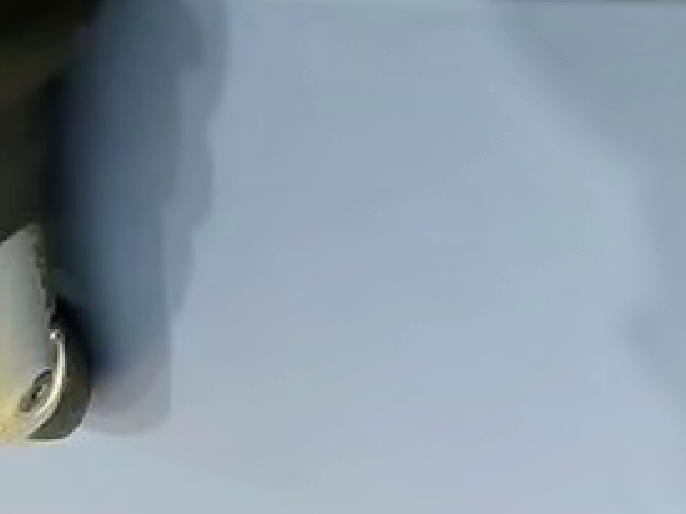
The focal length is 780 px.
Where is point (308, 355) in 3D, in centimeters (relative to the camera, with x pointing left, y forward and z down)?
(0.4, 9.3, 1.1)

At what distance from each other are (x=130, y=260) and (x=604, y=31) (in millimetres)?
55

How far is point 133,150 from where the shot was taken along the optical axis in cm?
8.3

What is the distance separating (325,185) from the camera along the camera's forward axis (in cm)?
8.1

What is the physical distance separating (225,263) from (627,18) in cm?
4.7

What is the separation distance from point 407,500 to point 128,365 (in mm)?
38

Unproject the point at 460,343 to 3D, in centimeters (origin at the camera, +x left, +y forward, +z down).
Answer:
(-1.2, 8.8, 0.9)

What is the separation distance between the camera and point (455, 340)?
0.290ft

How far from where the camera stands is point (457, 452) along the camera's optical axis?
0.096m

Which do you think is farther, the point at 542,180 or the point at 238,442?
the point at 238,442

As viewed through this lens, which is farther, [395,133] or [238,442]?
[238,442]

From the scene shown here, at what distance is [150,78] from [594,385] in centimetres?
5.6

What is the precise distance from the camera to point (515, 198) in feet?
0.259

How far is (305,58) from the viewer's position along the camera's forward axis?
7.4 cm

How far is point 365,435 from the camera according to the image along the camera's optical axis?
97 millimetres

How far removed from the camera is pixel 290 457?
0.334ft

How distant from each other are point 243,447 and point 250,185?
38 mm

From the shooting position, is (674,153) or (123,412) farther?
(123,412)

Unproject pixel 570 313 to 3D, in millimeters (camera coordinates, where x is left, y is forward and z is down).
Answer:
(-23, 84, 5)

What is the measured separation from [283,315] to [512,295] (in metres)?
0.025

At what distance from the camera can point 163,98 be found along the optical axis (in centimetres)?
7.8
